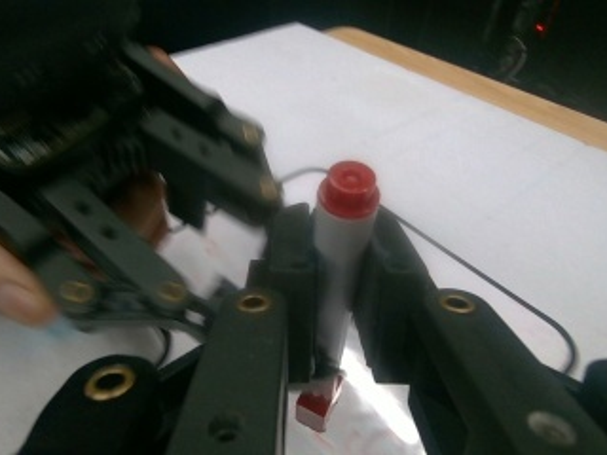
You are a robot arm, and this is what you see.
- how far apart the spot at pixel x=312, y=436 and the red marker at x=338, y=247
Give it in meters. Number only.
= 0.114
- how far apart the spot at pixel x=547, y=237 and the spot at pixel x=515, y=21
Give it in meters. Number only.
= 1.634
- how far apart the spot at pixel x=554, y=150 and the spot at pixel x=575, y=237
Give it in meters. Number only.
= 0.107
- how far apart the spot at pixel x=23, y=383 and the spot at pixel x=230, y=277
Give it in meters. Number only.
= 0.104
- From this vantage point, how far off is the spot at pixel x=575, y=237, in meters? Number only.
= 0.266
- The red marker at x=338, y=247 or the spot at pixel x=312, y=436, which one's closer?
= red marker at x=338, y=247
